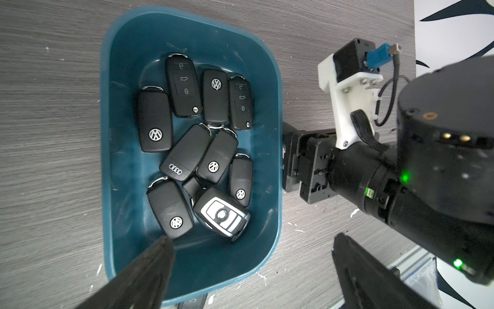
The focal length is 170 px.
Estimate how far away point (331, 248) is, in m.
0.340
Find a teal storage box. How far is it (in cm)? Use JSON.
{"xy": [155, 31], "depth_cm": 16.3}
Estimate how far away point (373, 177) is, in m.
0.139
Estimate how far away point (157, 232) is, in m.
0.200
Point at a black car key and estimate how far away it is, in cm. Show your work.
Location: (181, 70)
Endpoints: (169, 87), (197, 82)
Apparent span = √((197 − 169)² + (87 − 82)²) = 28 px
True span ≈ 3.2 cm
Distance = focal length × true span ÷ apparent span = 170 × 3.2 ÷ 28 = 19.4 cm
